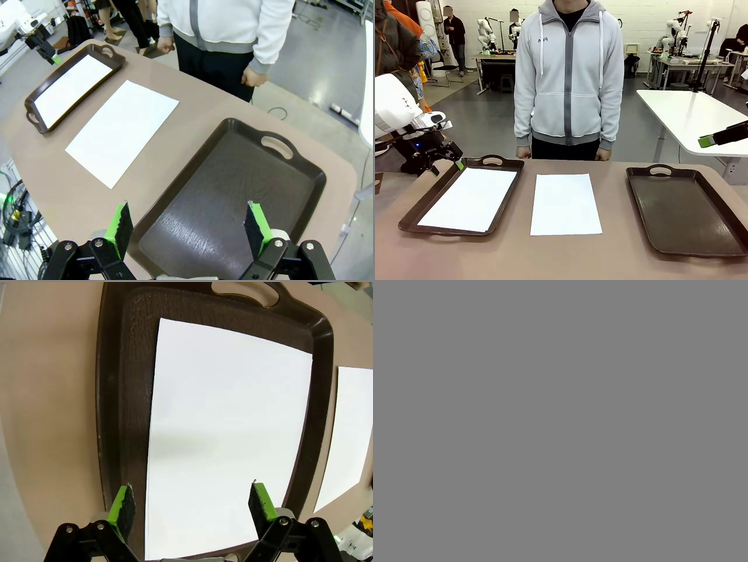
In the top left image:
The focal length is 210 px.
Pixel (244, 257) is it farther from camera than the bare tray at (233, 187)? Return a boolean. False
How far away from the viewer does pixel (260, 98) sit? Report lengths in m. Its depth is about 1.638 meters.
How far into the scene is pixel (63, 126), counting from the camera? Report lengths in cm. It's 56.9 centimeters away.
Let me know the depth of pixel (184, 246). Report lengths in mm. It's 404 millimeters away.
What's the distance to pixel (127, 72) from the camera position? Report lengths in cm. Roughly 68.3 centimeters from the viewpoint.
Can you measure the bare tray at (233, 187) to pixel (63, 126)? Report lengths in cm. They're about 50.8 centimeters apart.
